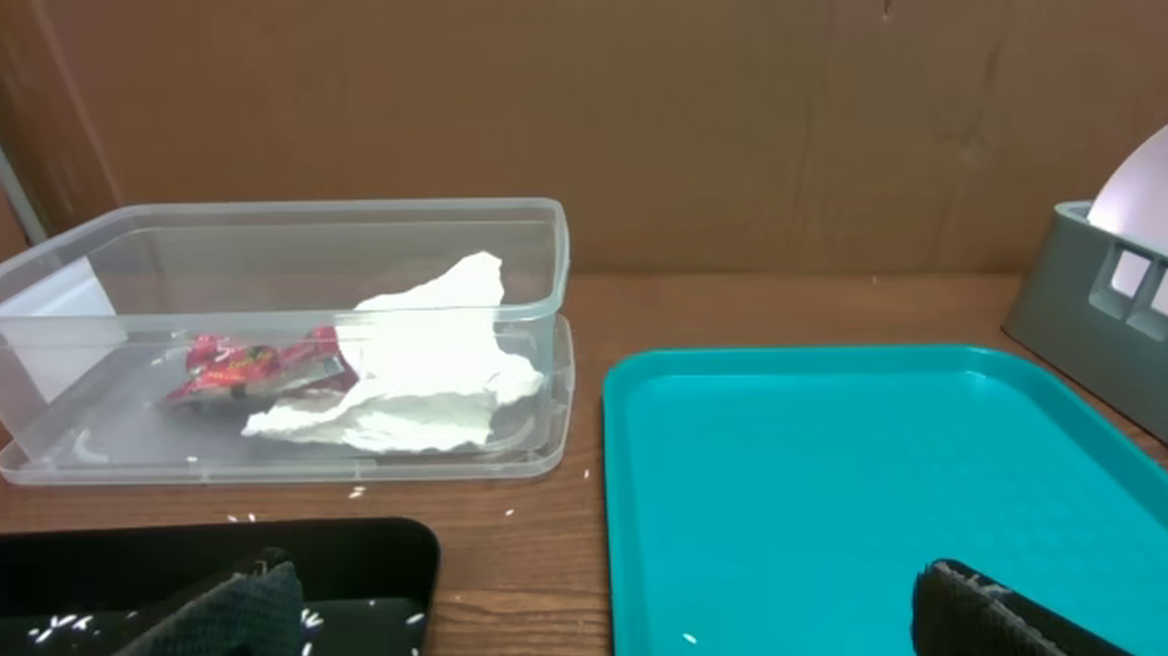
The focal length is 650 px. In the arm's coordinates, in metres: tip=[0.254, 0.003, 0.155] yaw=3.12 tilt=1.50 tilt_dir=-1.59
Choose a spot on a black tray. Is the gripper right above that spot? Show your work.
Black tray: pixel (97, 574)
Going straight down, the gripper lands: below the picture
Gap right in the picture: about -0.219 m
Gap up in the picture: about 0.122 m
Picture right, in the arm's axes = (cos(yaw), sin(yaw)) = (cos(3.12), sin(3.12)) = (-1.000, 0.022)
Picture up, in the arm's axes = (-sin(yaw), cos(yaw)) = (-0.022, -1.000)
Move = gap right * picture right + gap up * picture up = -0.219 * (-1.000, 0.022) + 0.122 * (-0.022, -1.000) = (0.216, -0.127) m
Goal = tip + move = (0.254, 0.003) + (0.216, -0.127) = (0.470, -0.124) m
Length of the move = sqrt(0.216^2 + (-0.127)^2) = 0.251 m
Lined up (within 0.02 m)? 0.251 >= 0.02, so no
